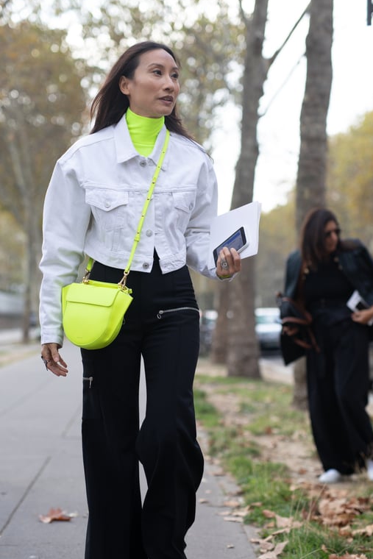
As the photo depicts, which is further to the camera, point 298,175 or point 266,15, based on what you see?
point 266,15

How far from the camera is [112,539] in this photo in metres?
3.20

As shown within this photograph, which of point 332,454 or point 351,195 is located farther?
point 351,195

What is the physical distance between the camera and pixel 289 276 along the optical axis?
21.4ft

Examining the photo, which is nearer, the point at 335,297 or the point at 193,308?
the point at 193,308

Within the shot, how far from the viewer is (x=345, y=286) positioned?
20.7 ft

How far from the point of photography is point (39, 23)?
25.4 m

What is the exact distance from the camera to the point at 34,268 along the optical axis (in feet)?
127

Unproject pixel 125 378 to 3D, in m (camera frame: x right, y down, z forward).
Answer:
(-0.22, 0.35, 3.24)

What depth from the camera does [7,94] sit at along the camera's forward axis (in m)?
28.1

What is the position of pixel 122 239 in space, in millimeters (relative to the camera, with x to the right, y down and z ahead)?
(-230, -144, 3277)

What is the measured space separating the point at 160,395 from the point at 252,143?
11803 mm

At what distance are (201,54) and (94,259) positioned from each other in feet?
68.9

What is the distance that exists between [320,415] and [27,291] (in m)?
26.8

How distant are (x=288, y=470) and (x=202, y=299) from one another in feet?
116

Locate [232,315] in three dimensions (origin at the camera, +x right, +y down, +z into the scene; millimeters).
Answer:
(777, 599, 15355)

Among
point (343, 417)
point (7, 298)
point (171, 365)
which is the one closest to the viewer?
point (171, 365)

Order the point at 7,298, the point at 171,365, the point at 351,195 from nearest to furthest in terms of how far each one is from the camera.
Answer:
the point at 171,365 < the point at 351,195 < the point at 7,298

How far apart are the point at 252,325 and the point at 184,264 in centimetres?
1222

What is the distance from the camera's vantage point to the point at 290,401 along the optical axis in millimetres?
10920

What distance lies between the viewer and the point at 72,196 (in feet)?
11.0

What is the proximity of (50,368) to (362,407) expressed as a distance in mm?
3319

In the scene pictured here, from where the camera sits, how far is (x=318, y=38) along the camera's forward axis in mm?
9781
